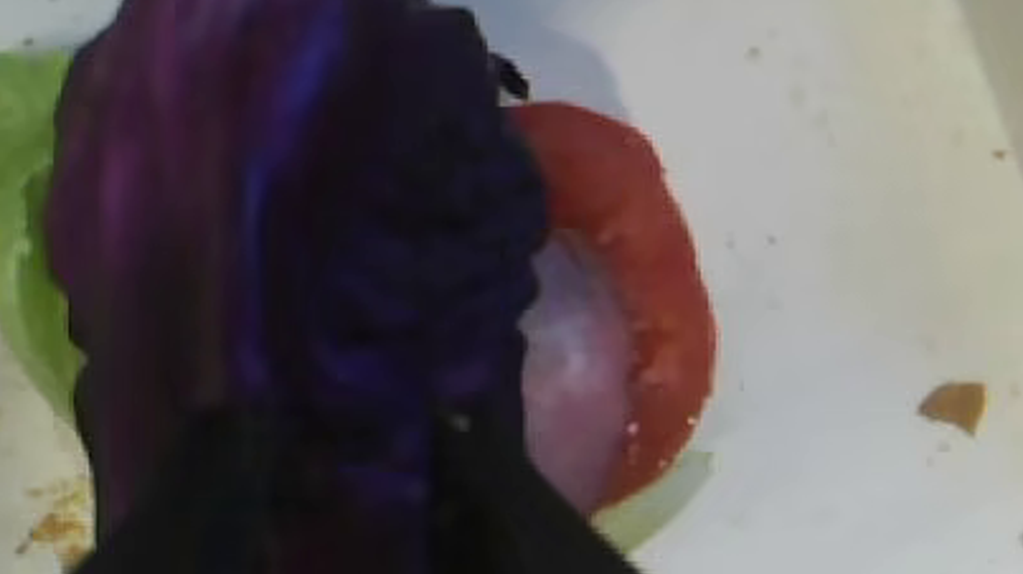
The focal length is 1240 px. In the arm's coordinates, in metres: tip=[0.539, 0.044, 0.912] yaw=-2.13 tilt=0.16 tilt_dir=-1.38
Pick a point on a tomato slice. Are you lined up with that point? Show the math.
Tomato slice: pixel (610, 199)
Where the gripper would land: (351, 498)
Error right in the picture ≈ 0.041 m
Error up in the picture ≈ 0.017 m
Picture right, in the arm's axes = (cos(yaw), sin(yaw)) = (cos(-2.13), sin(-2.13)) = (-0.531, -0.848)
Picture up, in the arm's axes = (-sin(yaw), cos(yaw)) = (0.848, -0.531)
Move = error right · picture right + error up · picture up = 0.041 · (-0.531, -0.848) + 0.017 · (0.848, -0.531) = (-0.007, -0.044) m
Target = tip + move = (0.539, 0.044) + (-0.007, -0.044) = (0.532, 0.000) m
Length of the move = √((-0.007)² + (-0.044)²) = 0.045 m
Lined up (within 0.02 m)? 0.045 ≥ 0.02, so no
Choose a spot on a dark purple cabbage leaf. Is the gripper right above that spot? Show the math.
Dark purple cabbage leaf: pixel (295, 206)
Where the gripper would land: (351, 498)
Error right in the picture ≈ -0.004 m
Error up in the picture ≈ 0.027 m
Picture right, in the arm's axes = (cos(yaw), sin(yaw)) = (cos(-2.13), sin(-2.13)) = (-0.531, -0.848)
Picture up, in the arm's axes = (-sin(yaw), cos(yaw)) = (0.848, -0.531)
Move = error right · picture right + error up · picture up = -0.004 · (-0.531, -0.848) + 0.027 · (0.848, -0.531) = (0.025, -0.011) m
Target = tip + move = (0.539, 0.044) + (0.025, -0.011) = (0.564, 0.033) m
Length of the move = √(0.025² + (-0.011)²) = 0.027 m
Lined up (within 0.02 m)? 0.027 ≥ 0.02, so no
